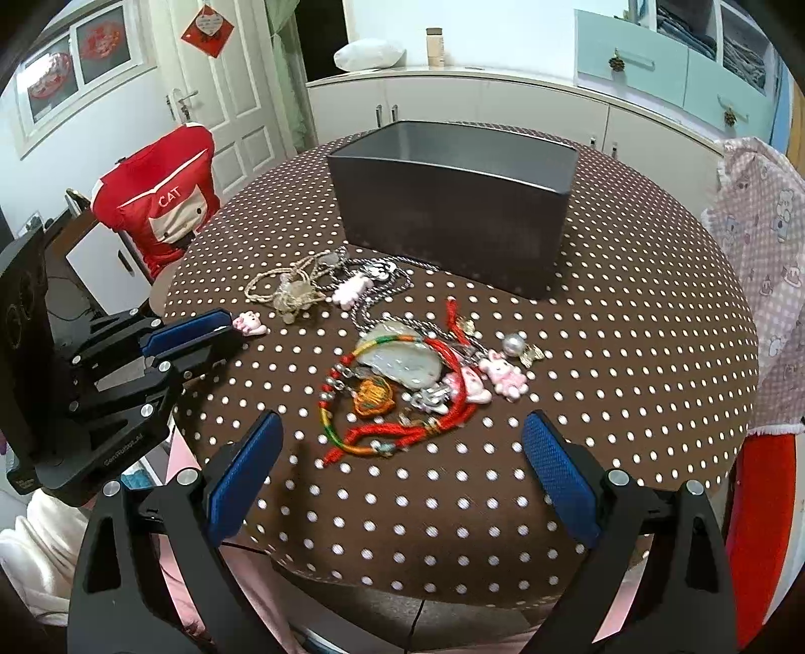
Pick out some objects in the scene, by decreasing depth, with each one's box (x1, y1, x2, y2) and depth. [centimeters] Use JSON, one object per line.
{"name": "white cabinet", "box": [308, 79, 390, 144], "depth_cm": 100.9}
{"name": "white cabinet", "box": [385, 76, 489, 122], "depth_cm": 81.1}
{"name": "white cabinet", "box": [479, 80, 609, 149], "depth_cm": 64.7}
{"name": "silver chain necklace", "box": [318, 256, 488, 355], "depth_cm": 18.2}
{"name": "pink pig figurine", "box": [332, 272, 373, 310], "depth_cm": 17.1}
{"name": "black rectangular box", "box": [328, 121, 578, 299], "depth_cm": 13.9}
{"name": "pale jade pendant", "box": [357, 320, 442, 390], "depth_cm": 13.9}
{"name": "pink pig figurine", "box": [478, 350, 528, 401], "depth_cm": 13.2}
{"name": "pink pig figurine", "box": [443, 366, 492, 404], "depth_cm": 12.7}
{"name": "red braided bracelet", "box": [323, 338, 476, 466], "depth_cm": 12.4}

